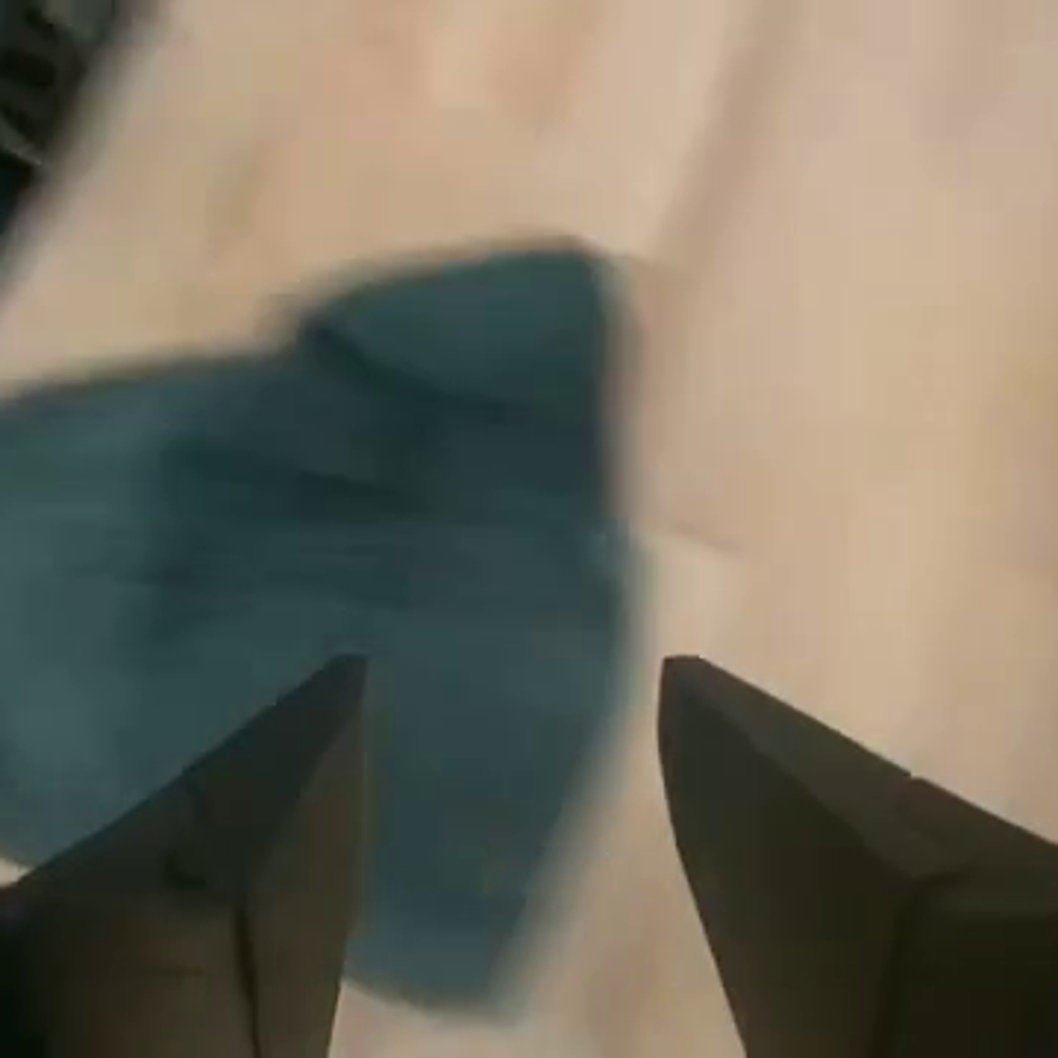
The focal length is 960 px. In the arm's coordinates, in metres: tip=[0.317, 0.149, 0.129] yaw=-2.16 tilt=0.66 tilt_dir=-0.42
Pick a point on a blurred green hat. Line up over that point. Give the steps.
Blurred green hat: at (236, 618)
Spot straight below the gripper: (548, 762)
Offset right in the picture: about -0.082 m
Offset up in the picture: about 0.039 m
Picture right, in the arm's axes = (cos(yaw), sin(yaw)) = (cos(-2.16), sin(-2.16)) = (-0.556, -0.831)
Picture up, in the arm's axes = (-sin(yaw), cos(yaw)) = (0.831, -0.556)
Move = offset right * picture right + offset up * picture up = -0.082 * (-0.556, -0.831) + 0.039 * (0.831, -0.556) = (0.078, 0.046) m
Goal = tip + move = (0.317, 0.149) + (0.078, 0.046) = (0.395, 0.195) m
Length of the move = sqrt(0.078^2 + 0.046^2) = 0.091 m
Lined up before moving (within 0.02 m)? 0.091 >= 0.02, so no
